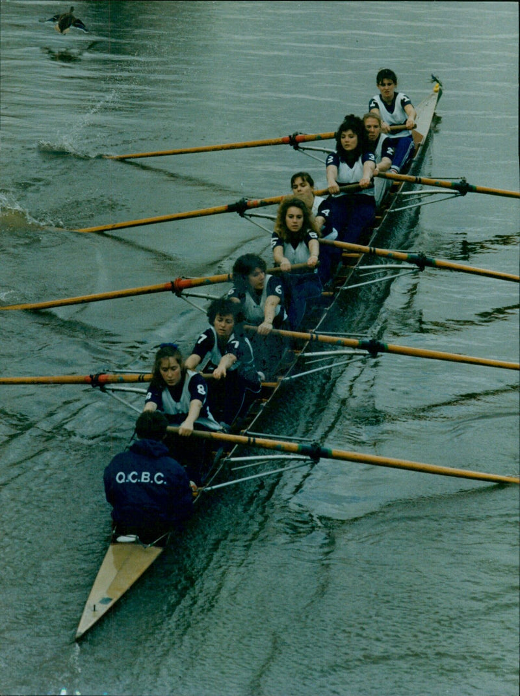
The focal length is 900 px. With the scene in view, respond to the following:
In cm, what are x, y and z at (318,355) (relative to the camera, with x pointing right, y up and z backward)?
(64, -9, -988)

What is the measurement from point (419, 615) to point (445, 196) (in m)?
11.1

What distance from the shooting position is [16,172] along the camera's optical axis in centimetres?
1625

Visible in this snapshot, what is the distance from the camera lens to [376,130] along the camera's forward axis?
11922 millimetres

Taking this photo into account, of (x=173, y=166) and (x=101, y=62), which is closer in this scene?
(x=173, y=166)

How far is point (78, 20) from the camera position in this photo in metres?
26.6

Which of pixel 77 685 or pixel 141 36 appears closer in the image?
pixel 77 685

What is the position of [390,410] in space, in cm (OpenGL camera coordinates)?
(141, -68, -980)

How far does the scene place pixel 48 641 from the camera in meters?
6.38

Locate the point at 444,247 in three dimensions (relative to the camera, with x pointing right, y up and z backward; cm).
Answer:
(287, 157, -1409)

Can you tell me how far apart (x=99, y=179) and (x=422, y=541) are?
10.7 metres

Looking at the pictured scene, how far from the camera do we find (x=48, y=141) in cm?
1797

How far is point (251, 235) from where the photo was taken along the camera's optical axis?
47.3 ft

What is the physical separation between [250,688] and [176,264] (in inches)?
314

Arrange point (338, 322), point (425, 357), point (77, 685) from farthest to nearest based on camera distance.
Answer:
point (338, 322), point (425, 357), point (77, 685)

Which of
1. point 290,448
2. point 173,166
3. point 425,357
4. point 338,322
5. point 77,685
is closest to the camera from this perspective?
point 77,685

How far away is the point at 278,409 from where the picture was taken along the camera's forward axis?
366 inches

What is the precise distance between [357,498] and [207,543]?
5.24ft

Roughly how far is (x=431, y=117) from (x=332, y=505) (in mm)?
12731

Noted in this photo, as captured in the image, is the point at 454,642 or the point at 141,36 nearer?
the point at 454,642

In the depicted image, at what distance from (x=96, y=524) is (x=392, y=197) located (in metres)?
8.24

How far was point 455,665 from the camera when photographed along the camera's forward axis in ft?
21.5

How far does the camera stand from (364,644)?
6.66m
